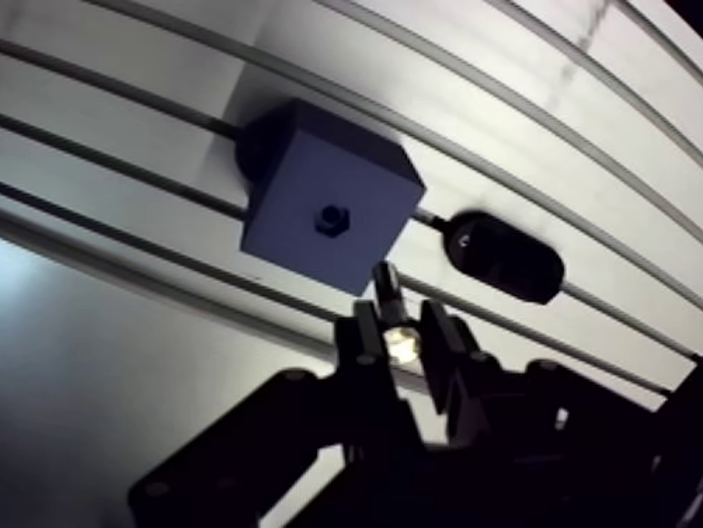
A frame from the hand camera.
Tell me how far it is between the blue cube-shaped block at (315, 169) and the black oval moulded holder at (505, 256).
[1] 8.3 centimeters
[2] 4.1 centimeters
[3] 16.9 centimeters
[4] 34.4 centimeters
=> 3
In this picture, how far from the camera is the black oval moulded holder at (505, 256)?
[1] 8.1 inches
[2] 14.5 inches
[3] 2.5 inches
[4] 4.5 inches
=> 2
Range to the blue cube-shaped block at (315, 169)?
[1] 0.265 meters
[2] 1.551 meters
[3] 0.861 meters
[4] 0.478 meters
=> 1
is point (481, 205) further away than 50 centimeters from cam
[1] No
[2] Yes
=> 1
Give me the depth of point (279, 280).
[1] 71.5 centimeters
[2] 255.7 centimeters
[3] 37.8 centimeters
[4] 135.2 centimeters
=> 3
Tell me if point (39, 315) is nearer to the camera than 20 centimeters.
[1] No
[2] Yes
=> 1
